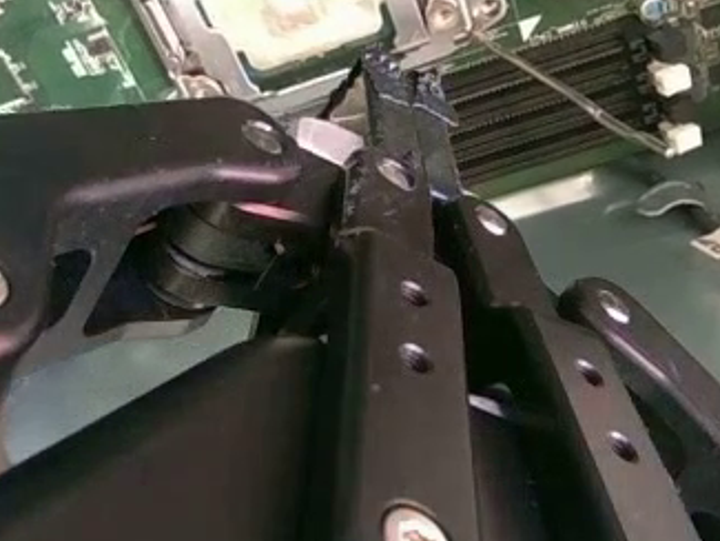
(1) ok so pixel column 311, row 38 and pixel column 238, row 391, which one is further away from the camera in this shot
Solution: Pixel column 311, row 38.
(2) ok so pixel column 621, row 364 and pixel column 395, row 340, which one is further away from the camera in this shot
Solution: Pixel column 621, row 364.
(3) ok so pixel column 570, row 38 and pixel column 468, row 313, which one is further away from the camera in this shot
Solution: Pixel column 570, row 38.
